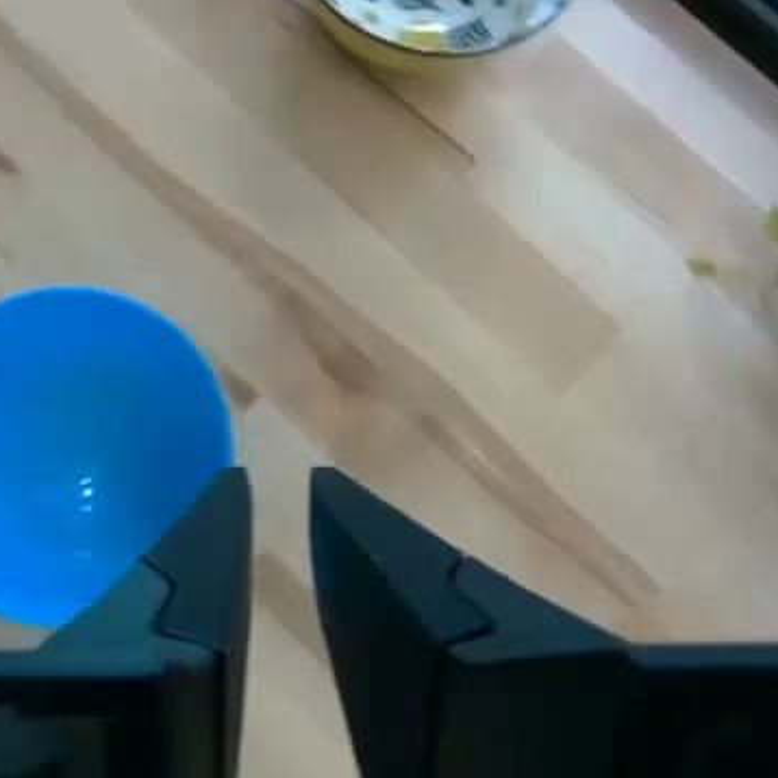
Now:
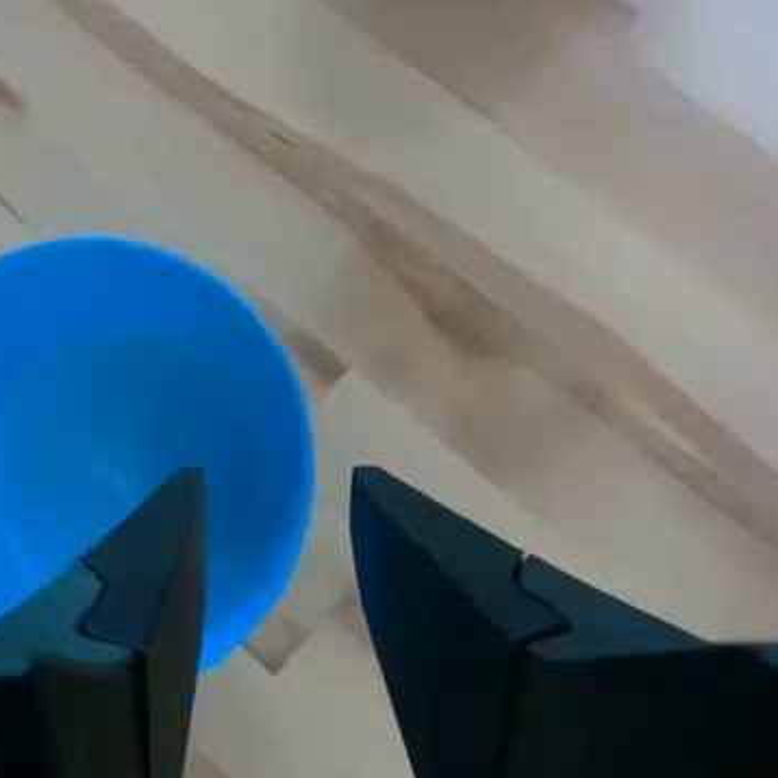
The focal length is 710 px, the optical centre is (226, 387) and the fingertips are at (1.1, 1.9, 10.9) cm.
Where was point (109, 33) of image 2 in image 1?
[91, 127]
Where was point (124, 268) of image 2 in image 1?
[103, 316]
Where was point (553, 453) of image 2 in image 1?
[403, 466]
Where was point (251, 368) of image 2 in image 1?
[191, 391]
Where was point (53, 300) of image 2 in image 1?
[46, 333]
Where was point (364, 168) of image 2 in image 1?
[281, 251]
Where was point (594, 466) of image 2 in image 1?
[431, 477]
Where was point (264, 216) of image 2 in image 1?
[204, 279]
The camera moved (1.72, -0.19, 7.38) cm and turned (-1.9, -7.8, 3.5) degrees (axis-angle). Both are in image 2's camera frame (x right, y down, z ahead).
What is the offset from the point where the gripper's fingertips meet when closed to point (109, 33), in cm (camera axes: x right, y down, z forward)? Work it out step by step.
Same point in image 1: (91, 127)
Lens distortion: small
Corrected for the turn = (91, 127) rotated by (1.9, 7.8, -3.5) degrees = (172, 111)
Shift in y = 111 − 33 = 78 px
Pixels from centre = 111 − 387 = -276 px
Depth = (focal length × move down − pixels from centre × move ahead) ÷ shift = (710 × (-0.19) − (-276) × 7.38) ÷ 78 = (-134.9 − (-2036.88)) ÷ 78 = 1901.98 ÷ 78 = 24.4 cm
Right of the camera = (x − centre x) × depth ÷ focal length = (109 − 226) × 24.4 ÷ 710 = -4.0 cm
Down from the camera = (y − centre y) × depth ÷ focal length = (33 − 387) × 24.4 ÷ 710 = -12.2 cm
Offset = (right, down, depth) − fingertips = (-4.0, -12.2, 24.4) − (1.1, 1.9, 10.9) = (-5.1, -14.1, 13.5) cm
Between the fingers? no
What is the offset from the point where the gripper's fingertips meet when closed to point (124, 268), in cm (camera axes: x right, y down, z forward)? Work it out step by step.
Same point in image 1: (103, 316)
Lens distortion: small
Corrected for the turn = (103, 316) rotated by (1.9, 7.8, -3.5) degrees = (196, 298)
Shift in x = 196 − 124 = 72 px
Pixels from centre = 196 − 226 = -30 px
Depth = (focal length × move right − pixels from centre × move ahead) ÷ shift = (710 × 1.72 − (-30) × 7.38) ÷ 72 = (1221.2 − (-221.4)) ÷ 72 = 1442.6 ÷ 72 = 20.0 cm
Right of the camera = (x − centre x) × depth ÷ focal length = (124 − 226) × 20.0 ÷ 710 = -2.9 cm
Down from the camera = (y − centre y) × depth ÷ focal length = (268 − 387) × 20.0 ÷ 710 = -3.4 cm
Offset = (right, down, depth) − fingertips = (-2.9, -3.4, 20.0) − (1.1, 1.9, 10.9) = (-4.0, -5.3, 9.1) cm
Between the fingers? no
